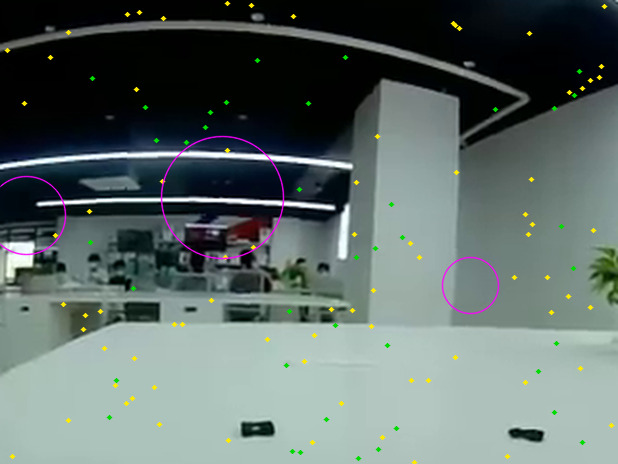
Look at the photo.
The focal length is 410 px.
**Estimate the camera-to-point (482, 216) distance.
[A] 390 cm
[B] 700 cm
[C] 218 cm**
A

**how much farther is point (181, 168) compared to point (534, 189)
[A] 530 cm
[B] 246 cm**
B

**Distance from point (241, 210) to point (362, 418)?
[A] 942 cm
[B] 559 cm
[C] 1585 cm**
B

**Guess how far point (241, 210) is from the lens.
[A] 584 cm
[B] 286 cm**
A

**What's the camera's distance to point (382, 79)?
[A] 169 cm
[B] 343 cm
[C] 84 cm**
B

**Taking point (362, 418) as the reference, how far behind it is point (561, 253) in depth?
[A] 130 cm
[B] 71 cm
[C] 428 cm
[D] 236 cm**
D

